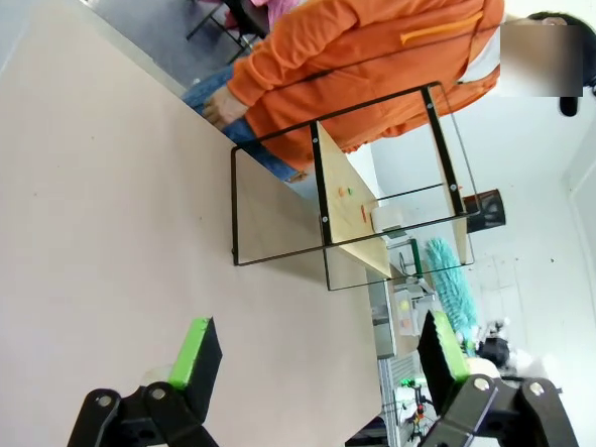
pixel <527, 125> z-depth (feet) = 9
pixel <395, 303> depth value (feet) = 8
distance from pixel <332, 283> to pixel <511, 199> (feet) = 12
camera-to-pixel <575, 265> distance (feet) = 10
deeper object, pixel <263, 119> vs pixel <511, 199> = pixel <511, 199>
